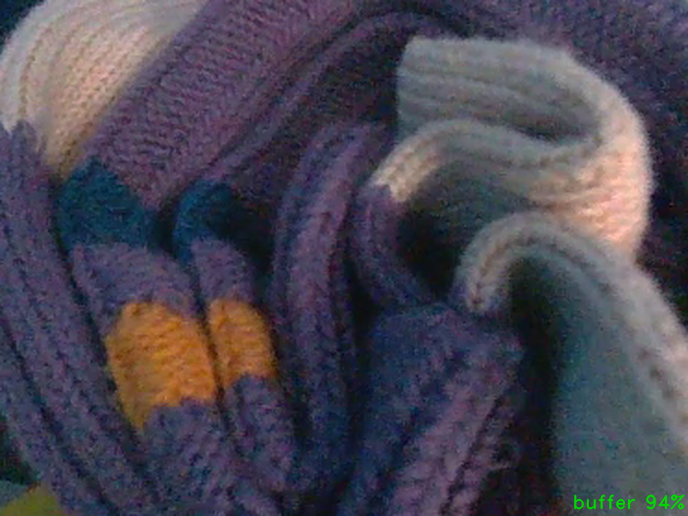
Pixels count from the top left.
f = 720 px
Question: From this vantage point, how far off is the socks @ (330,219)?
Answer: Around 2.6 inches.

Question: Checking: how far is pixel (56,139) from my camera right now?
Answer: Its depth is about 2.6 inches.

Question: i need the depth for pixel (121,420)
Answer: 2.4 inches from the camera.

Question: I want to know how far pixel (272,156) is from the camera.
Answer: I'd estimate 2.9 inches.

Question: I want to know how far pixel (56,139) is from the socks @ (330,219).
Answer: Roughly 1.1 inches in a straight line.

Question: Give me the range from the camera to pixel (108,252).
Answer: It's about 2.5 inches away.

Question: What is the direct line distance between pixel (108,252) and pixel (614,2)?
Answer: My estimate is 2.0 inches.

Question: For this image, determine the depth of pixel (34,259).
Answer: The camera is 2.4 inches from pixel (34,259).

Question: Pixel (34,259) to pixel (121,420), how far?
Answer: Around 0.6 inches.

